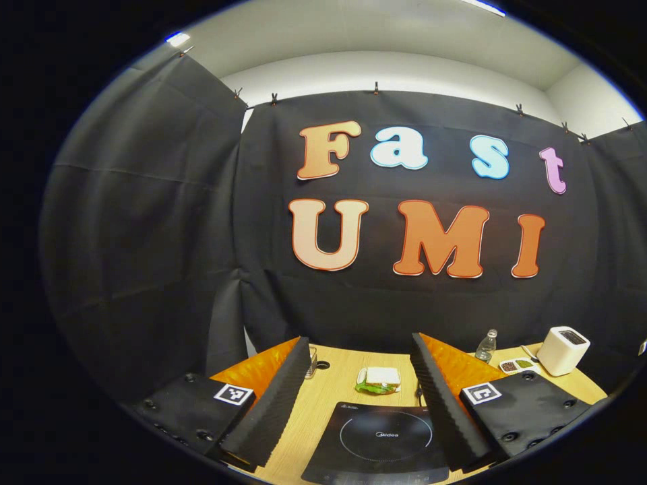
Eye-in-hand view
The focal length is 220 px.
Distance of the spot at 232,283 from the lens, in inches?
roughly 33.8 in

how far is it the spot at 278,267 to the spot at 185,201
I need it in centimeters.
roughly 50.1 cm

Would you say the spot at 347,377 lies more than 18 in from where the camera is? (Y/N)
Y

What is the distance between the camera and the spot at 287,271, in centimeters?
roughly 92.2 cm

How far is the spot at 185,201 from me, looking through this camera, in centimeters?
roughly 62.7 cm

